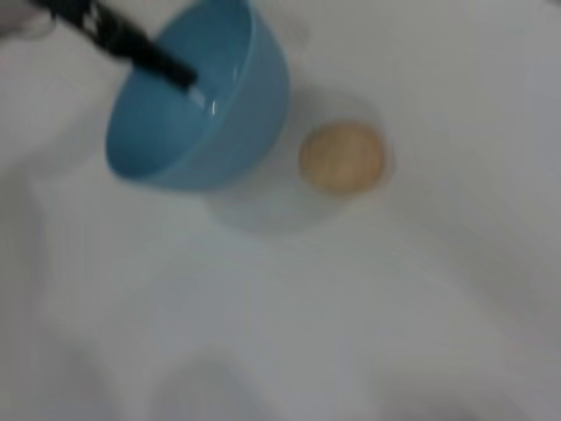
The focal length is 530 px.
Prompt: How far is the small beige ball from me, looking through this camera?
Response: 37.6 centimetres.

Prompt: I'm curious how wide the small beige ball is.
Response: 6.3 centimetres.

